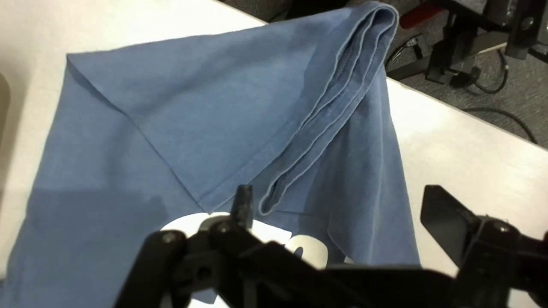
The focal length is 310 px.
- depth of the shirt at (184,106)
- 295mm
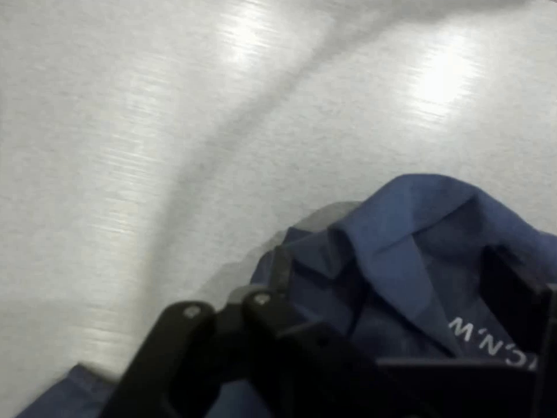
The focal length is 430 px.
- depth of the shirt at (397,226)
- 160mm
